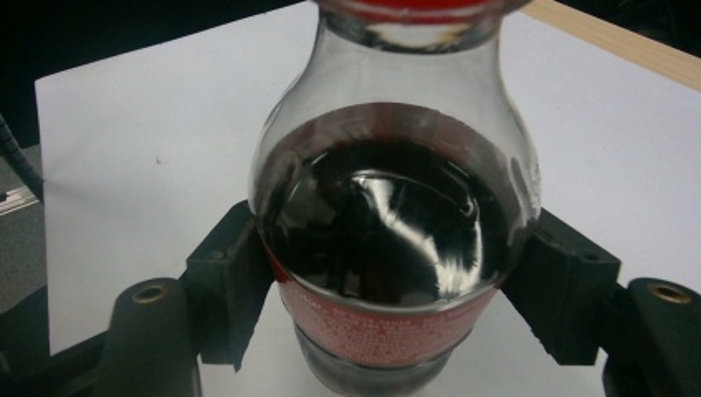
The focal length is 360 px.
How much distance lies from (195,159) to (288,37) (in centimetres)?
19.1

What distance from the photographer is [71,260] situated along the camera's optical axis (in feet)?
0.721

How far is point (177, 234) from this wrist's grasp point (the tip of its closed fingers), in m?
0.167

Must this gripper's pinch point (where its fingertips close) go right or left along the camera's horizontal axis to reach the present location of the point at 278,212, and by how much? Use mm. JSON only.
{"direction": "left", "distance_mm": 23}

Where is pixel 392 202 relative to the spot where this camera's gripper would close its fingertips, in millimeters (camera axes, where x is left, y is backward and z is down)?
(1, 46, -6)

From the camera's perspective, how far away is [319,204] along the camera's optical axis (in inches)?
2.71

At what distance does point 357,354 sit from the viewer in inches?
3.26

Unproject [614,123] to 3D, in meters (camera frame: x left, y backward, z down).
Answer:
(-0.204, -0.276, -0.058)

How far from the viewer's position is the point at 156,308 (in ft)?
0.204

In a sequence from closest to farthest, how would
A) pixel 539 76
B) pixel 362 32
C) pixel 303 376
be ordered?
pixel 362 32, pixel 303 376, pixel 539 76

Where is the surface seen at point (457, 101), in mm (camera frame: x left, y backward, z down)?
(-19, -63, -17)

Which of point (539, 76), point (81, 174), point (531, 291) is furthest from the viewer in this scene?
point (539, 76)

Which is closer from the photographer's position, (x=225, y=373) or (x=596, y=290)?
(x=596, y=290)

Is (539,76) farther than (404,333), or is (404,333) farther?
(539,76)

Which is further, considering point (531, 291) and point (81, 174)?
point (81, 174)

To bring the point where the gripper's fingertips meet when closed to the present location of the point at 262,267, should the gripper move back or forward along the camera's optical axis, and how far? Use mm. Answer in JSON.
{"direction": "back", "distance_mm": 24}

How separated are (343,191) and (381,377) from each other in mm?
53

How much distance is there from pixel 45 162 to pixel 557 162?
0.386 m

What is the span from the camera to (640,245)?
0.683 feet

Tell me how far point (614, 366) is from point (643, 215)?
20.6 centimetres

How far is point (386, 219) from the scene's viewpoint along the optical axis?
0.218 ft

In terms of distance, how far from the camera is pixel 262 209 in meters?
0.077

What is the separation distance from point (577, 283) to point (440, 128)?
1.63 inches

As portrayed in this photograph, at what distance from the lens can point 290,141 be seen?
0.073 meters

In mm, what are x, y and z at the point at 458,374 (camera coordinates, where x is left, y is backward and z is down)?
(-52, -171, 85)

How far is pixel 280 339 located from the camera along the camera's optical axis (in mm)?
183
